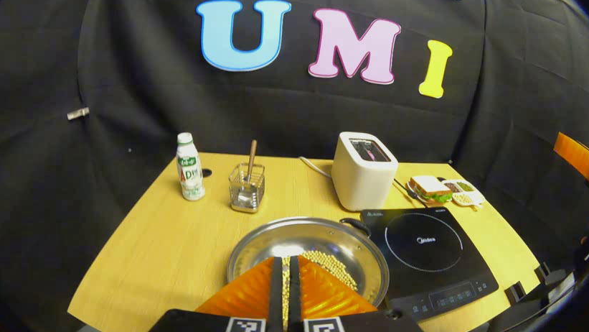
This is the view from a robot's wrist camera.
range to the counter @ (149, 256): 15.1 inches
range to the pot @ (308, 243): 17.8 inches
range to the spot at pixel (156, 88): 28.4 inches
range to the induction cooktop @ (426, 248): 16.2 inches
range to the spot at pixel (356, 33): 28.0 inches
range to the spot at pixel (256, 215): 22.3 inches
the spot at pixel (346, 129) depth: 36.5 inches
